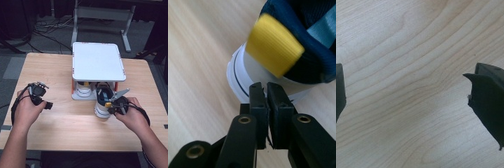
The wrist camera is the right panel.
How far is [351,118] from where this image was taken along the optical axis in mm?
163

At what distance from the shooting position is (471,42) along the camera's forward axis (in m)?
0.186

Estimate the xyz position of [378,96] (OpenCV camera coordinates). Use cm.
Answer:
(-3.8, 1.1, 16.9)

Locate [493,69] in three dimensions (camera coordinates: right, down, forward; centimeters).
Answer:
(3.7, -0.8, 10.1)

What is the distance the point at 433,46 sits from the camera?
0.594 ft

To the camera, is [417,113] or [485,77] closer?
[485,77]

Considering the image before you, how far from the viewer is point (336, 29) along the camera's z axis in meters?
0.172

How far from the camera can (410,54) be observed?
177mm

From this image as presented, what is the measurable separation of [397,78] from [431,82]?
31mm

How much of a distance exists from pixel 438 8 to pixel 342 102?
13.6 centimetres

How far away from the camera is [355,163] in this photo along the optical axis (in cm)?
15.9

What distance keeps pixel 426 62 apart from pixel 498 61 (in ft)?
0.221

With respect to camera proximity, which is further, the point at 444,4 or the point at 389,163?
the point at 444,4

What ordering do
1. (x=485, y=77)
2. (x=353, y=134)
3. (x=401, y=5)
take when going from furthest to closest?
1. (x=401, y=5)
2. (x=353, y=134)
3. (x=485, y=77)

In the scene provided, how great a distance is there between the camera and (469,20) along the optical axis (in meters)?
0.188

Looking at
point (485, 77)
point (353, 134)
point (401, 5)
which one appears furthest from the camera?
point (401, 5)

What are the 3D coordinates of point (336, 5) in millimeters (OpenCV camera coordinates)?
(-83, -79, 175)

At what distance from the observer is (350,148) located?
160 mm

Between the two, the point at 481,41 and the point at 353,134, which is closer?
the point at 353,134

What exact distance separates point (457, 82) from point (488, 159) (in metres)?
0.073

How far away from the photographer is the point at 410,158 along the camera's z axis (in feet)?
0.542

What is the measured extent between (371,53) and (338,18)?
0.050 metres

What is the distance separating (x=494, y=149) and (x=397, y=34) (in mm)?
137
